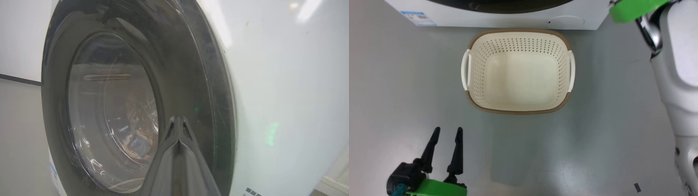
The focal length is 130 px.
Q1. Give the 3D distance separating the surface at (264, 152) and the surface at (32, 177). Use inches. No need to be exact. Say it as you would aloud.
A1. Thirty-one inches.

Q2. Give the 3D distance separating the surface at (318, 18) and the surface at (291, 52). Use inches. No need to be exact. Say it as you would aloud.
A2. One inch.

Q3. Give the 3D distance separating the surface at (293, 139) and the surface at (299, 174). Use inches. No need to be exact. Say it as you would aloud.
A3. One inch.

